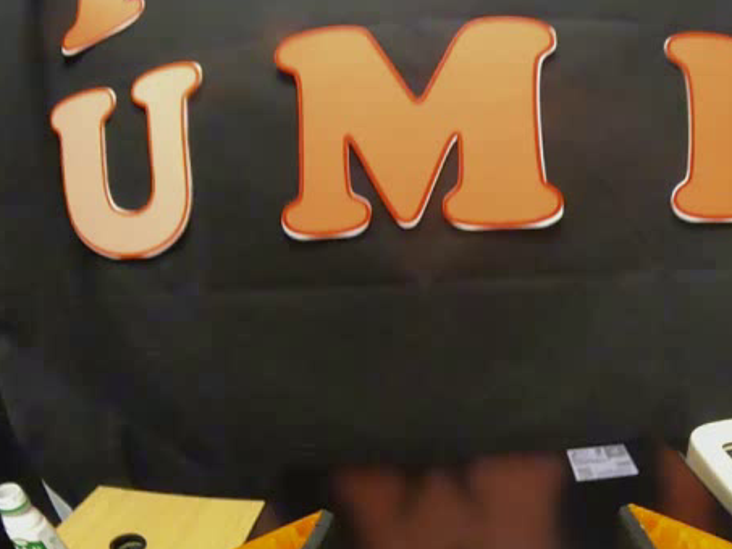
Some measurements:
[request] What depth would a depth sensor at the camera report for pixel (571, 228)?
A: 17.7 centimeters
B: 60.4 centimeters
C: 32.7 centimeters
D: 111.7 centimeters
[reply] B
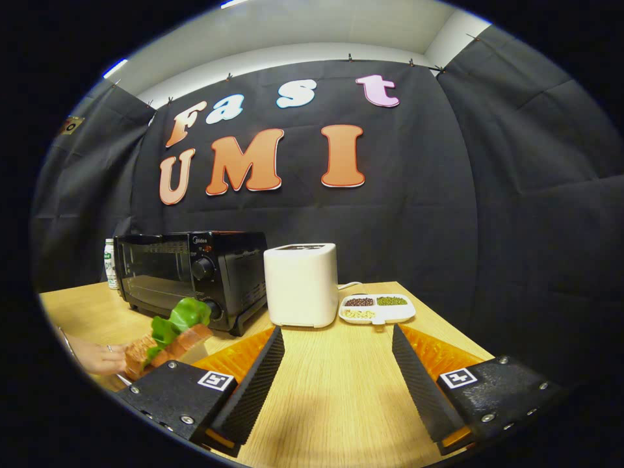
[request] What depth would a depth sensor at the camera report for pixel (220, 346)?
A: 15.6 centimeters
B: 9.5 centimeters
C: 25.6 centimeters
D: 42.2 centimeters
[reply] C
